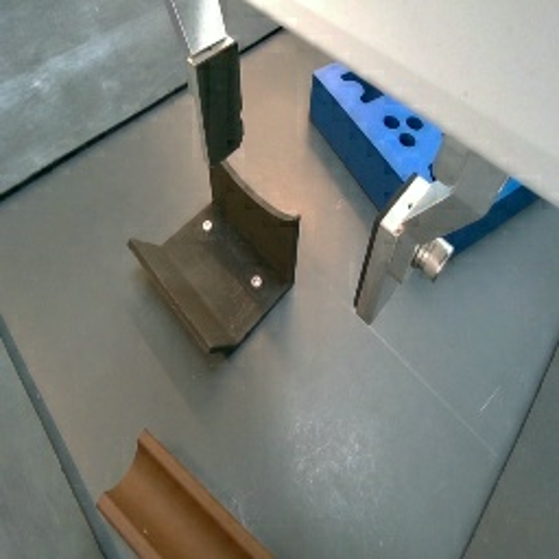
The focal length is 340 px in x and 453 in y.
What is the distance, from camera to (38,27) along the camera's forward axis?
0.396 m

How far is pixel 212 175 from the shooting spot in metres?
0.353

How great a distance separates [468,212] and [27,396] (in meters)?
0.329

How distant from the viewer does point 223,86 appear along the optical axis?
0.142 m

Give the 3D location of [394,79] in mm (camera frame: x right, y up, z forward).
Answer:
(27, 34, 77)

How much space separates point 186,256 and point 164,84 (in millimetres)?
229

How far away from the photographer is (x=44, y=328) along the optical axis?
0.315 m

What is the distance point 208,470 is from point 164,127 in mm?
333

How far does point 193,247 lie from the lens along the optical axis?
13.85 inches

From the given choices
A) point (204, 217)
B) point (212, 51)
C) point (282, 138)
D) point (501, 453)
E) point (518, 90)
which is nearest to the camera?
point (518, 90)

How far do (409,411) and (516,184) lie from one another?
0.213 meters

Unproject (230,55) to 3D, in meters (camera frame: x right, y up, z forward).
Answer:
(-0.017, 0.068, 0.138)

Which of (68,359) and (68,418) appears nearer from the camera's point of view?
(68,418)

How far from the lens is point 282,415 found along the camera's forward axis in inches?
11.22

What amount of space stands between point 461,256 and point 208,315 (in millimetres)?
269

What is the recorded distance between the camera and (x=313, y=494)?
0.258 metres

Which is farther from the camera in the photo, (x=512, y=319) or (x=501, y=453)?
(x=512, y=319)

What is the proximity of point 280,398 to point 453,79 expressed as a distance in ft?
0.816

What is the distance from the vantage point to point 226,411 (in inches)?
11.24

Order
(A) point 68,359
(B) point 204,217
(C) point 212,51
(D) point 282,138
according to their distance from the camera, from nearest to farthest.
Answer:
(C) point 212,51
(A) point 68,359
(B) point 204,217
(D) point 282,138

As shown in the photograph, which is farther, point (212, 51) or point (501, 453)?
point (501, 453)

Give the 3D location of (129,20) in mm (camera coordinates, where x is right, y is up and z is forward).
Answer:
(-189, 256, 445)

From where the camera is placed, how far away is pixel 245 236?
0.357 metres
